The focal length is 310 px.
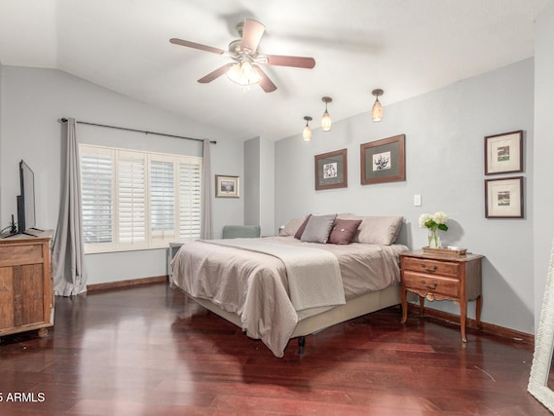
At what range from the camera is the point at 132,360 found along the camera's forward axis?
2.28 meters

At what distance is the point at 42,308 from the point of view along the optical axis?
278 cm

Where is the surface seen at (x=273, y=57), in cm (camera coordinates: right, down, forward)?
(-3, -121, 248)

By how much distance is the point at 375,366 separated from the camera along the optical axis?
7.04 ft

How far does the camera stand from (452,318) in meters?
3.01

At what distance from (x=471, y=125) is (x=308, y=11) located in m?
1.87

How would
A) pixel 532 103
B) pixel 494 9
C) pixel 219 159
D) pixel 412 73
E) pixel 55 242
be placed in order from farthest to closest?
1. pixel 219 159
2. pixel 55 242
3. pixel 412 73
4. pixel 532 103
5. pixel 494 9

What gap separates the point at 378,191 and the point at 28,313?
3.75 meters

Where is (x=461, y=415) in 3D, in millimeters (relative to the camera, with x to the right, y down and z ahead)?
(991, 1110, 1610)

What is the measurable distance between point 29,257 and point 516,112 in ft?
14.5

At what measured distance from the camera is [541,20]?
2.06m

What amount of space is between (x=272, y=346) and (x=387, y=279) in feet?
4.53

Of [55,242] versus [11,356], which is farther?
[55,242]

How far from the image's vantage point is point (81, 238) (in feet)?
13.9

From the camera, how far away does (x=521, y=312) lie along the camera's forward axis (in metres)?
2.55

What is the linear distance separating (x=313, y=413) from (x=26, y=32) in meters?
4.37

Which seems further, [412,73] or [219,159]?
[219,159]

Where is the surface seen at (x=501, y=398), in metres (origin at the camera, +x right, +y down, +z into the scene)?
(1.31, 1.11, 1.74)

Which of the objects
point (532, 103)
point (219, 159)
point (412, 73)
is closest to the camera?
point (532, 103)

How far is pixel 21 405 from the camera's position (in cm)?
178

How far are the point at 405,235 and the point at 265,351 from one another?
207cm

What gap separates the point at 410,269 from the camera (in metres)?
2.88

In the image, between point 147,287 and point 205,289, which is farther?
point 147,287
